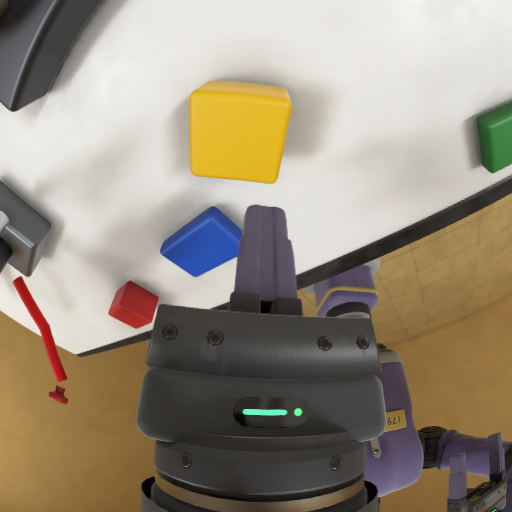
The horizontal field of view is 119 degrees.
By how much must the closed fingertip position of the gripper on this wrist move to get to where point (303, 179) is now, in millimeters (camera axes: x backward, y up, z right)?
(-80, 48, 38)

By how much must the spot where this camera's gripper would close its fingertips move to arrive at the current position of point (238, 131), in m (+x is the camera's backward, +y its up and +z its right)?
(-0.002, 0.053, -0.015)

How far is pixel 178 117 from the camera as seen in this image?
16.8cm

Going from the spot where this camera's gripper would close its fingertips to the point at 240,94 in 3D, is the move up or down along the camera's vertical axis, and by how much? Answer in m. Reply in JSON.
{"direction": "up", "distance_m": 0.069}

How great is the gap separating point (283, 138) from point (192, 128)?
2.16 inches

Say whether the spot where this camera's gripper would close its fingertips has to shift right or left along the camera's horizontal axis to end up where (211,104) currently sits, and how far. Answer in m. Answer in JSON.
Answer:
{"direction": "left", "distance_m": 0.029}

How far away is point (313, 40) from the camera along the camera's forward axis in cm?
11.9

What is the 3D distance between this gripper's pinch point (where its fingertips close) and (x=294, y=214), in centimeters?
11.8

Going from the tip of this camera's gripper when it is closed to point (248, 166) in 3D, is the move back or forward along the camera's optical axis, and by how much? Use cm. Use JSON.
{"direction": "forward", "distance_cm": 2.0}

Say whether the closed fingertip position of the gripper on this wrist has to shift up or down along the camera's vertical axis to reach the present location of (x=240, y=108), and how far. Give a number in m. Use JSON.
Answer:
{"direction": "up", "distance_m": 0.062}

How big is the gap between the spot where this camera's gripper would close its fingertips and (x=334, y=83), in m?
0.119

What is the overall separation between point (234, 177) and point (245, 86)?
0.062 m

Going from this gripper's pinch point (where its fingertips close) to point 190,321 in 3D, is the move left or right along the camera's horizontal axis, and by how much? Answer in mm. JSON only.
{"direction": "left", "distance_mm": 23}

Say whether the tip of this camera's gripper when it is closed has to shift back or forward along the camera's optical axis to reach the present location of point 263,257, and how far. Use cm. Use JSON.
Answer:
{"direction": "back", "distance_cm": 2.9}

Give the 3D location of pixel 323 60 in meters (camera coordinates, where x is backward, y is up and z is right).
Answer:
(-0.130, 0.137, 0.047)

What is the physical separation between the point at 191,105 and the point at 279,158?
0.063 meters

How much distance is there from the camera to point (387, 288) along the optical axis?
6.002 ft

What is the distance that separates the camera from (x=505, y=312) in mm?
1876

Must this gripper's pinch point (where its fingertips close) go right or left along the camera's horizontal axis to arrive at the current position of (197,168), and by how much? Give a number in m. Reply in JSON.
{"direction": "left", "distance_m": 0.043}

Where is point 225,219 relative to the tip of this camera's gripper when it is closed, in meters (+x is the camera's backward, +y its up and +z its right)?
(-0.107, 0.015, -0.034)
